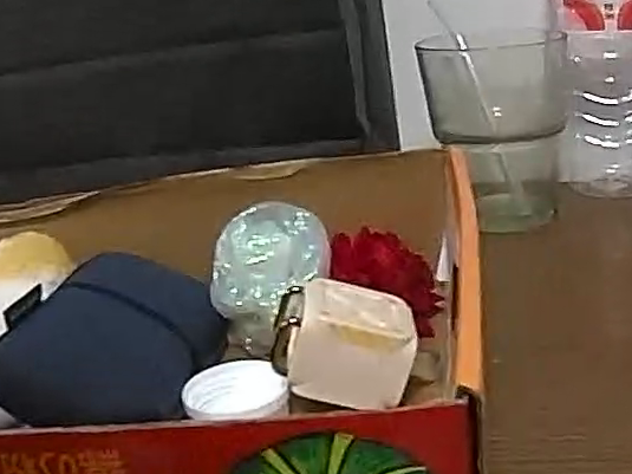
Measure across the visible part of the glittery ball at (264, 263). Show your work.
Actual size ≈ 5.6 cm
Edges: (227, 319), (302, 208)
Apparent size = √((302 - 227)² + (319 - 208)²) = 134 px
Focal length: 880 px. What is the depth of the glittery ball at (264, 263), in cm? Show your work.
Depth = focal length · actual size / apparent size = 880 · 5.6 / 134 = 36.8 cm
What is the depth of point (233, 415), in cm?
31.1
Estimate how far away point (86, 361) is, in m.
0.300
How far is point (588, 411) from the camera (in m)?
0.313
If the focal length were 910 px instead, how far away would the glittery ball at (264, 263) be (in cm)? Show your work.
Depth = focal length · actual size / apparent size = 910 · 5.6 / 134 = 38.0 cm
